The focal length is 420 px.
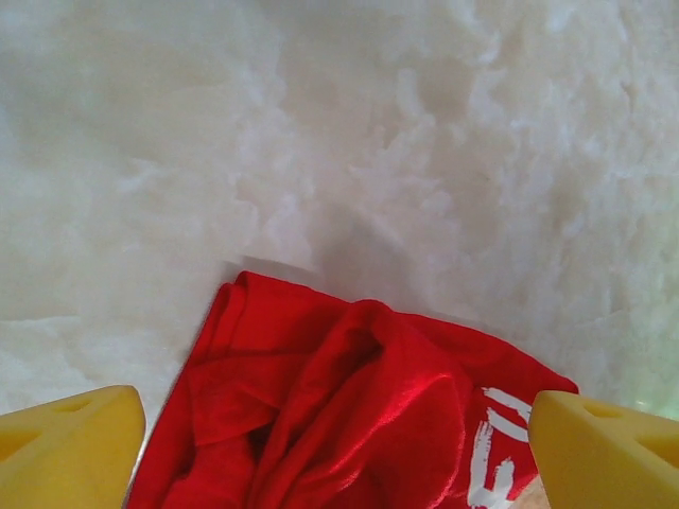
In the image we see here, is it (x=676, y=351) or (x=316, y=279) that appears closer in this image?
(x=316, y=279)

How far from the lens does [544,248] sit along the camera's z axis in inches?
11.40

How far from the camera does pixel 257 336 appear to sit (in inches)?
7.41

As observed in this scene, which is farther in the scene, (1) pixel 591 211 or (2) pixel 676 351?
(2) pixel 676 351

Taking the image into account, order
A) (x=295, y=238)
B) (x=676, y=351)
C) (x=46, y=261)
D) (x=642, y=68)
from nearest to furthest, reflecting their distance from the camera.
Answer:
1. (x=46, y=261)
2. (x=295, y=238)
3. (x=642, y=68)
4. (x=676, y=351)

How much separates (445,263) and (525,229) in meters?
0.07

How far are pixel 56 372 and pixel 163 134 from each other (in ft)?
0.33

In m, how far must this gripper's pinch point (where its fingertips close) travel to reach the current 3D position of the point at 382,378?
0.09

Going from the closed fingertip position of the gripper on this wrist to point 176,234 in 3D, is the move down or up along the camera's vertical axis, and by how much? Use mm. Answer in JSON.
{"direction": "up", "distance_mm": 44}

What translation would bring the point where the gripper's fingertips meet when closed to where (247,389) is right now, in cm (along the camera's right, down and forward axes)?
(-3.8, 2.4, 9.0)

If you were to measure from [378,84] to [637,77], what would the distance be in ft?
0.76

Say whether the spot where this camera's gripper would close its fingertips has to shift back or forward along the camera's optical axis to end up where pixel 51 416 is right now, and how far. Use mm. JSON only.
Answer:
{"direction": "back", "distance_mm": 18}

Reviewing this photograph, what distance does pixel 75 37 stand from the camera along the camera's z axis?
143 mm

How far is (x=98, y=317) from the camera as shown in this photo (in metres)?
0.16

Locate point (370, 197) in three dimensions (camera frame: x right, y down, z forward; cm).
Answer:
(2.0, -3.1, 21.3)

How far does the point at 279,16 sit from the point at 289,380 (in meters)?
0.16

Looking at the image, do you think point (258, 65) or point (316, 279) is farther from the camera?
point (316, 279)

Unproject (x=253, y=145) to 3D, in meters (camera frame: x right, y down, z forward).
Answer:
(-0.034, -0.048, 0.180)

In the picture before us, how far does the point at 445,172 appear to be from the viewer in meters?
0.23

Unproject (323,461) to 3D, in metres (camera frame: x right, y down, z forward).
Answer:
(-0.004, 0.088, 0.179)

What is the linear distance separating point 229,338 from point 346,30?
149 mm

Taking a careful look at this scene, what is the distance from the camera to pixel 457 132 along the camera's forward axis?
232mm

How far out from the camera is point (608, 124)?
0.977 ft

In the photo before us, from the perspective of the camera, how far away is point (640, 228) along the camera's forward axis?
347mm

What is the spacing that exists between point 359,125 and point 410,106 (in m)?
0.03

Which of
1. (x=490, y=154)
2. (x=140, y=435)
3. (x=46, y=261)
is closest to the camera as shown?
(x=140, y=435)

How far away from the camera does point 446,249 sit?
0.24 meters
